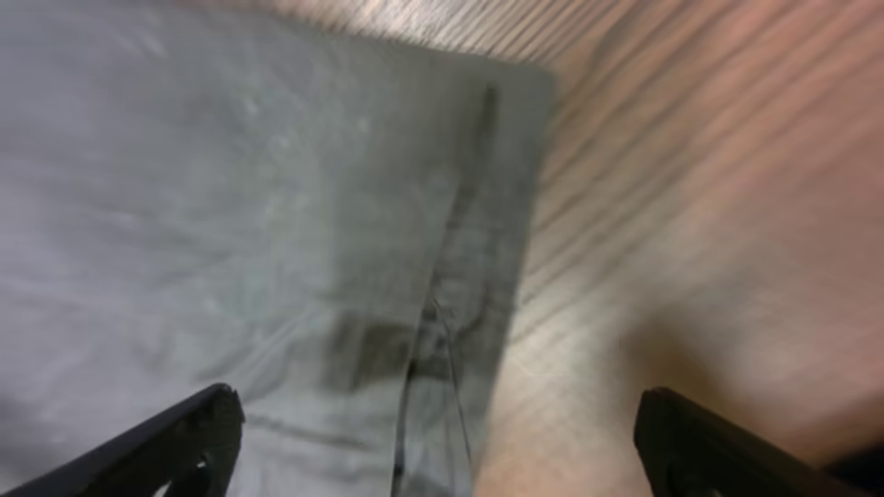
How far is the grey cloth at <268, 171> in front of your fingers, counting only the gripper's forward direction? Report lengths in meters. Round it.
roughly 0.10 metres
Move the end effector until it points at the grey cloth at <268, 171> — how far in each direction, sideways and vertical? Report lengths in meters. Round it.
0.07 metres left, then 0.03 metres up
